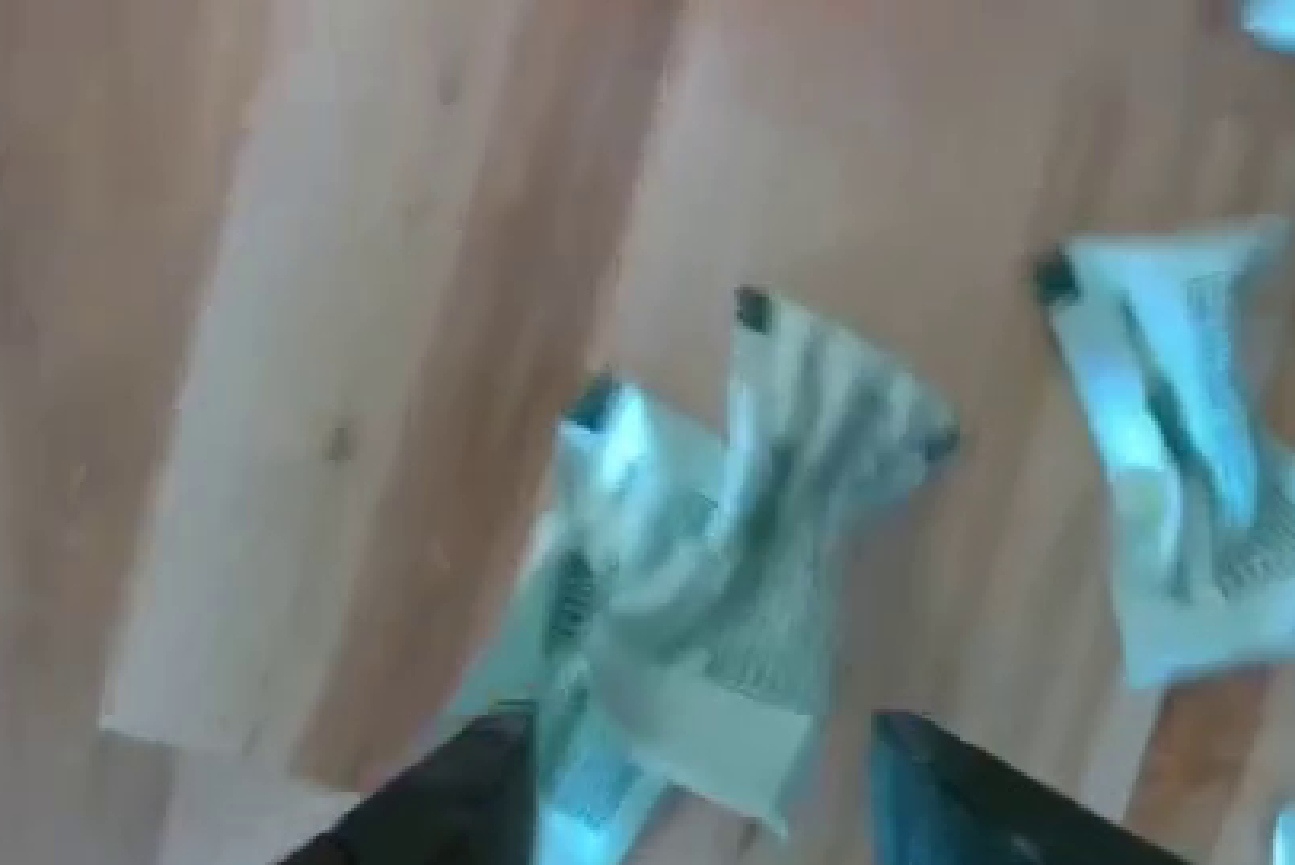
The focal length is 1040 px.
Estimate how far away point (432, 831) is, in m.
0.076
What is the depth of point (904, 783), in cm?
9.6
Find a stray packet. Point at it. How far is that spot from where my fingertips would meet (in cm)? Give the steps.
Where the fingertips would meet: pixel (718, 765), depth ≈ 11.0 cm
Stray packet: pixel (1242, 556), depth ≈ 13.3 cm
Ahead = object depth - fingertip depth = 13.3 - 11.0 = 2.3 cm
Right of the fingertips ≈ 7.0 cm
Down from the fingertips ≈ -2.3 cm
Straight-line distance = sqrt(ahead^2 + right^2 + down^2) = sqrt(2.3^2 + 7.0^2 + (-2.3)^2) = 7.7 cm
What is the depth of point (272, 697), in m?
0.125
